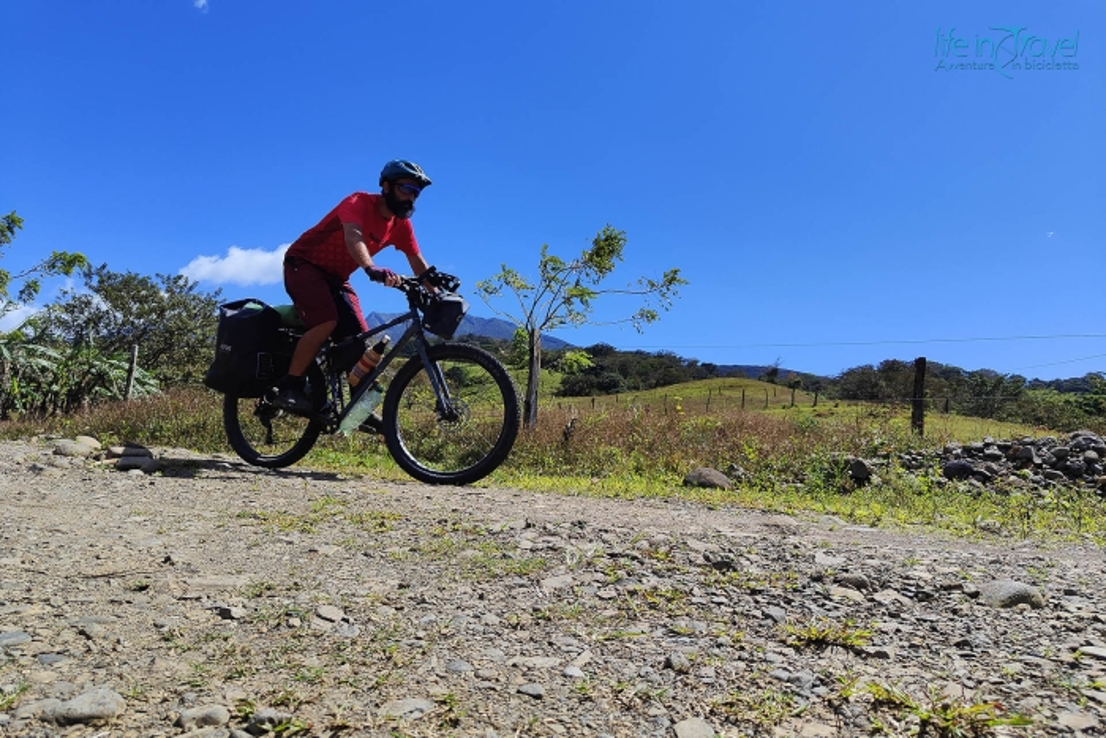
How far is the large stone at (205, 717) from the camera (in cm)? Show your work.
Edge pixels: (175, 721), (230, 714)
Actual size ≈ 12.1 cm
Apparent size = √((230 − 175)² + (721 − 714)²) = 55 px
Focal length ≈ 680 px
Distance from the camera = focal length × actual size ÷ apparent size = 680 × 12.1 ÷ 55 = 149.6 cm
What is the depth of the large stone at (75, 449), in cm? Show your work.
Edge pixels: (53, 446), (92, 453)
Actual size ≈ 36.1 cm
Apparent size = √((92 − 53)² + (453 − 446)²) = 40 px
Distance from the camera = focal length × actual size ÷ apparent size = 680 × 36.1 ÷ 40 = 613.7 cm
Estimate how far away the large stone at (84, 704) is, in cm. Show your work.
Edge pixels: (45, 712), (125, 703)
Actual size ≈ 17.8 cm
Apparent size = √((125 − 45)² + (712 − 703)²) = 81 px
Distance from the camera = focal length × actual size ÷ apparent size = 680 × 17.8 ÷ 81 = 149.4 cm
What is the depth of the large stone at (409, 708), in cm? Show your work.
Edge pixels: (380, 708), (433, 708)
Actual size ≈ 12.0 cm
Apparent size = 433 − 380 = 53 px
Distance from the camera = focal length × actual size ÷ apparent size = 680 × 12.0 ÷ 53 = 154.0 cm
